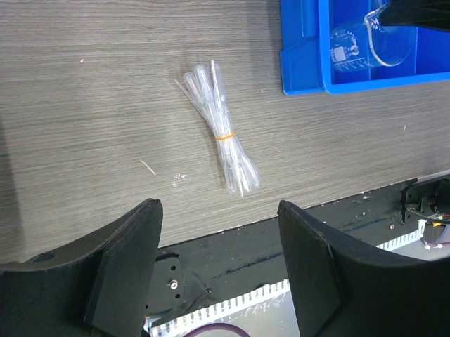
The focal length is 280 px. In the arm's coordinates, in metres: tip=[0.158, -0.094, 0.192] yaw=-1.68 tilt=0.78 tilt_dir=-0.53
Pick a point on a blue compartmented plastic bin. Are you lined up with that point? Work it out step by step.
Blue compartmented plastic bin: pixel (308, 20)
Spot straight below the gripper: (160, 159)
Offset right in the image ~ 0.144 m
Offset up in the image ~ 0.147 m
Image right, in the arm's axes = (cos(yaw), sin(yaw)) = (cos(-1.68), sin(-1.68)) = (-0.109, -0.994)
Image up, in the arm's axes = (-sin(yaw), cos(yaw)) = (0.994, -0.109)
Move = offset right * image right + offset up * image up = 0.144 * (-0.109, -0.994) + 0.147 * (0.994, -0.109) = (0.130, -0.159) m
New position = tip + move = (0.158, -0.094) + (0.130, -0.159) = (0.288, -0.253) m
Length of the move = sqrt(0.130**2 + (-0.159)**2) = 0.205 m
Lined up (within 0.02 m)? 0.205 >= 0.02, so no
